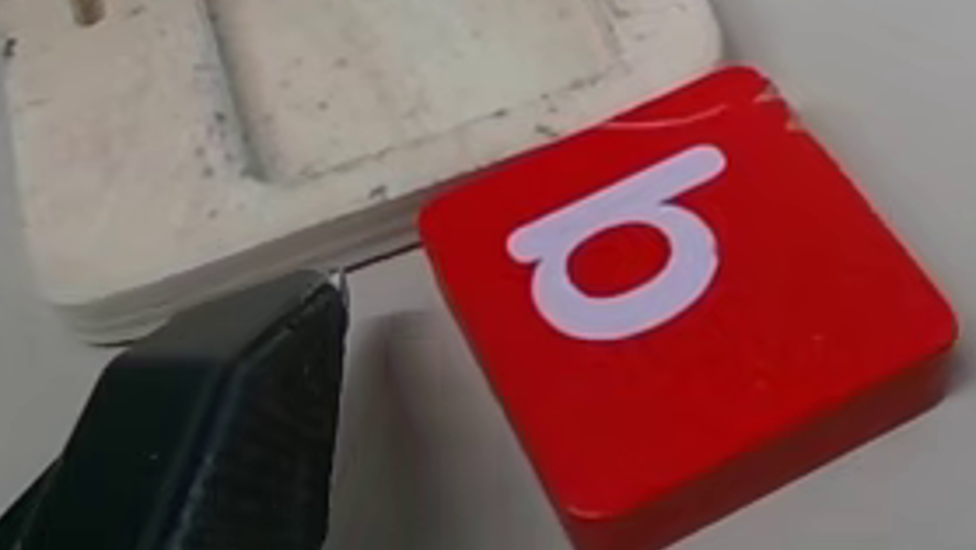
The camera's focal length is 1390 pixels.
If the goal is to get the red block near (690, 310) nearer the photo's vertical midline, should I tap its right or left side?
Right.
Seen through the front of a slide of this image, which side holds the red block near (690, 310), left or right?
Right.
